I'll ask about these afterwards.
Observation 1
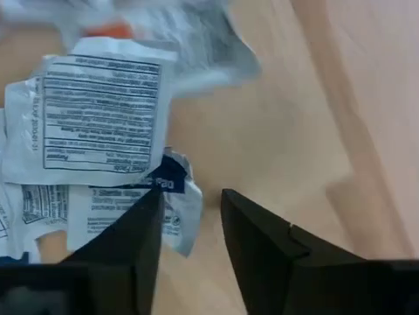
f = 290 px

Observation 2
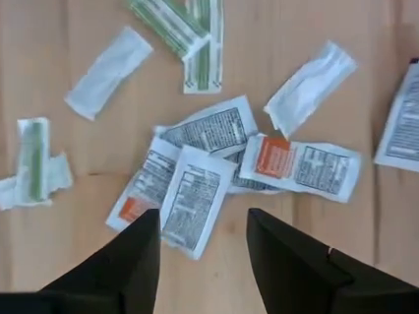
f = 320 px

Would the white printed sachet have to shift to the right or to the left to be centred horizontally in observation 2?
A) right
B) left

B

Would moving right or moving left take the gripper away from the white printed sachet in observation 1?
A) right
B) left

A

